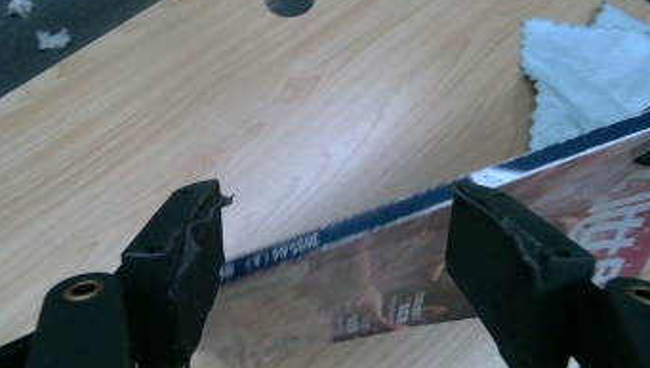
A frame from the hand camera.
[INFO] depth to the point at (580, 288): 7.0 cm.
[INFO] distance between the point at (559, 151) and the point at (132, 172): 29.9 cm.
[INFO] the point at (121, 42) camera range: 38.0 cm.
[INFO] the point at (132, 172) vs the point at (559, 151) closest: The point at (559, 151).
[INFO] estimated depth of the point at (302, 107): 35.9 cm.
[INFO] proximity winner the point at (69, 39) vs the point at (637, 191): The point at (637, 191).
